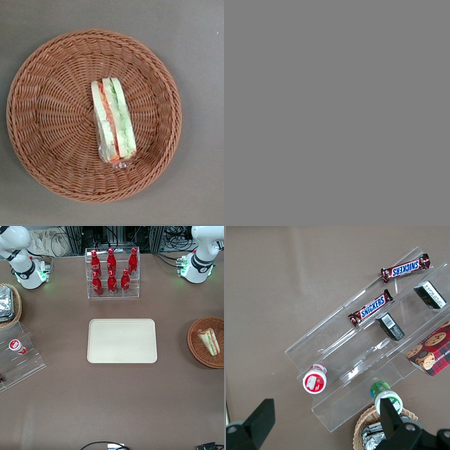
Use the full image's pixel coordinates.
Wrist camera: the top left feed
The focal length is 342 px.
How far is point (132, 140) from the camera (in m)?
0.548
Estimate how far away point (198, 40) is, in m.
0.603
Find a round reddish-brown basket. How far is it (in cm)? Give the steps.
Pixel: (50, 109)
Edges: (6, 115), (181, 115)
Apparent size = 181 - 6 = 175 px
True size ≈ 29.5 cm
Distance from the camera = focal length * true size / apparent size = 342 * 29.5 / 175 = 57.7 cm
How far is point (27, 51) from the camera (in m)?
0.605
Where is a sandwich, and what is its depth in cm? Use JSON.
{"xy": [112, 120], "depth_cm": 54.6}
